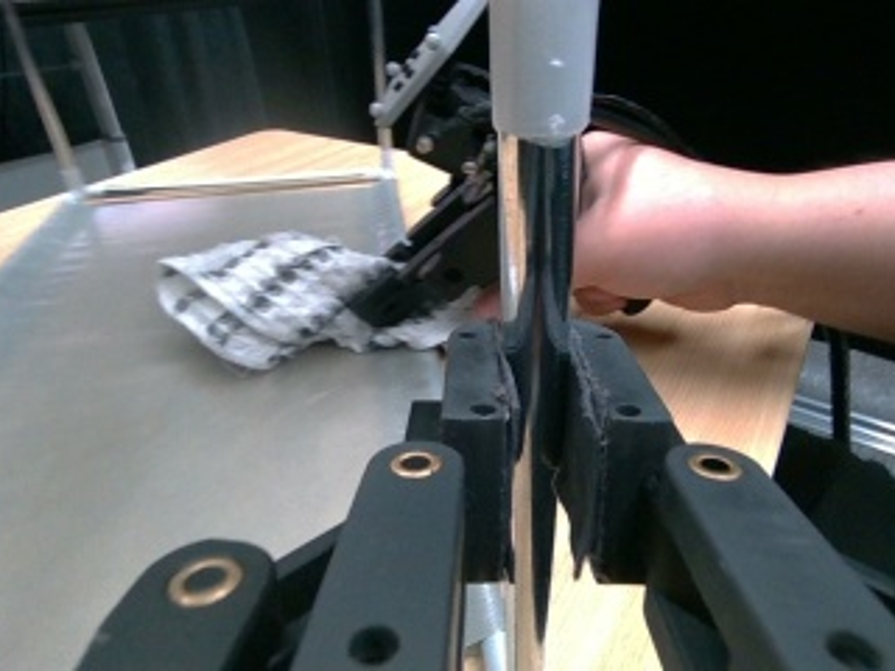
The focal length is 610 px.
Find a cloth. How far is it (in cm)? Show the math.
Position in the image: (258, 294)
Edge pixels: (308, 234), (321, 340)
Span in pixels = √((321 - 308)² + (340 - 234)²) = 107 px
True span ≈ 5.9 cm
Depth = focal length · true span / span in pixels = 610 · 5.9 / 107 = 33.6 cm
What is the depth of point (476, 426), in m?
0.079
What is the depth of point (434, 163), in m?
0.241
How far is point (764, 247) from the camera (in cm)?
24.8
